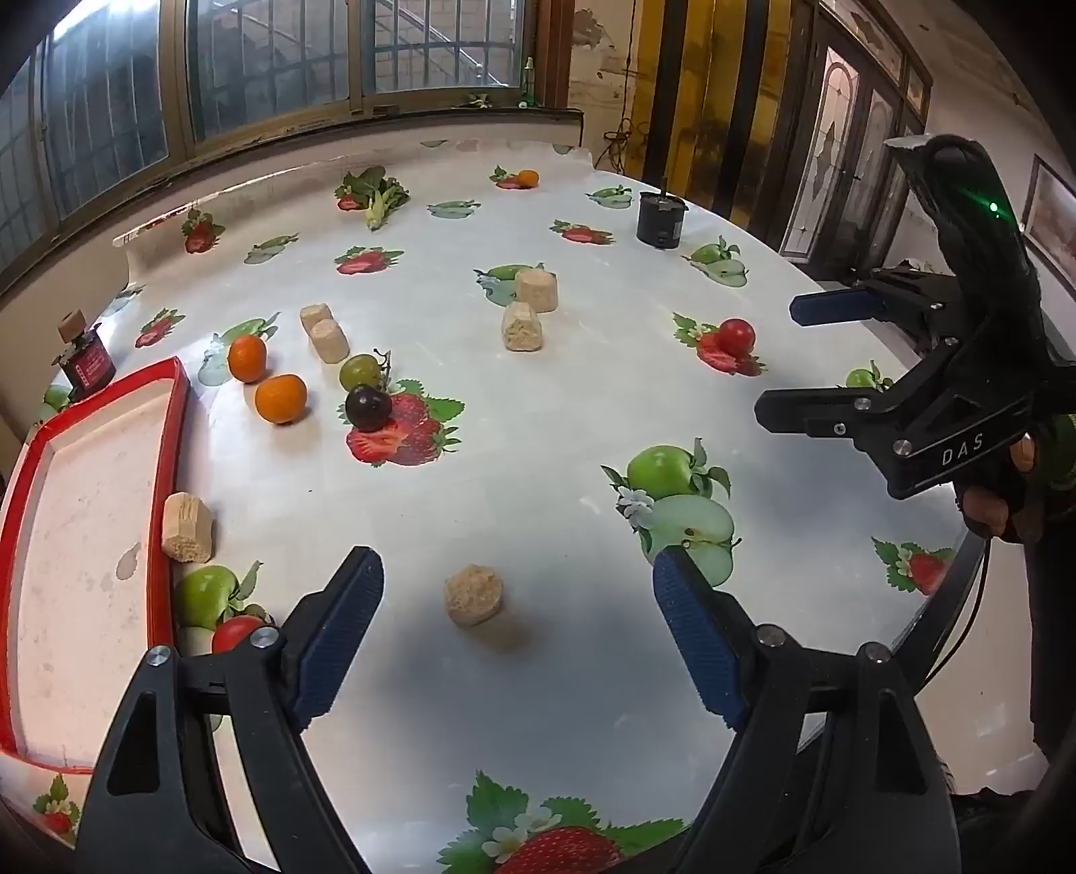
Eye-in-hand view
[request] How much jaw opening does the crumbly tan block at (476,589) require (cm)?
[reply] 2.4cm
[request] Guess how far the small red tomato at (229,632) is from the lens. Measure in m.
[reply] 0.131m
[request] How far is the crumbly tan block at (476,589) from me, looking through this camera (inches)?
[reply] 6.5in
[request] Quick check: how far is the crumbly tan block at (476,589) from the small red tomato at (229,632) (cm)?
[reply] 11.2cm
